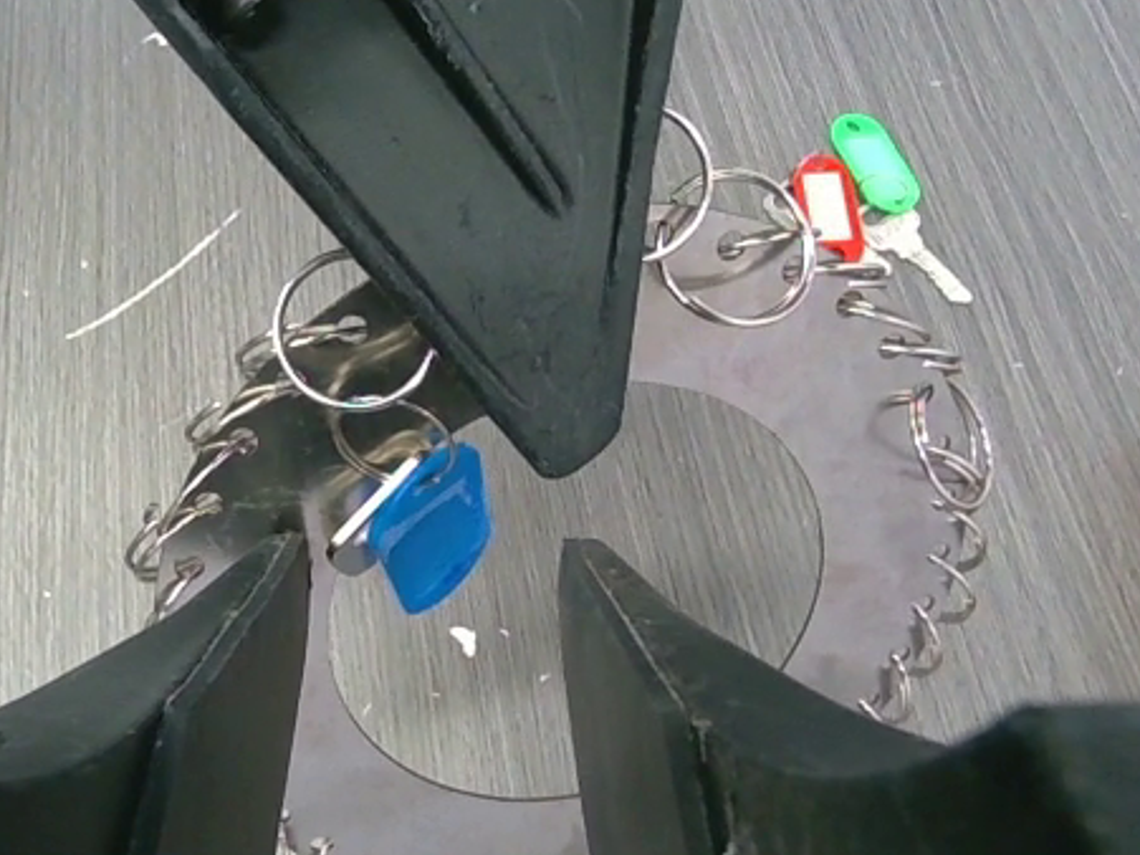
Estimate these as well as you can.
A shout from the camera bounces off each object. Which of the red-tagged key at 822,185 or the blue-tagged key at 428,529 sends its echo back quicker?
The blue-tagged key.

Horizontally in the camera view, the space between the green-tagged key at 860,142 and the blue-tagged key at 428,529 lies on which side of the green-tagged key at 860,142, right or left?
Left.

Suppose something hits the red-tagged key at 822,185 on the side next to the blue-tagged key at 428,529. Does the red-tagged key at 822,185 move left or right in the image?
Right.

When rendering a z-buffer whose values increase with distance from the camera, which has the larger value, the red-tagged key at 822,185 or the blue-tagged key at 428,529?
The red-tagged key.

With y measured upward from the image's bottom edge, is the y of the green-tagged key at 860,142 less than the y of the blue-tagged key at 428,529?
No.

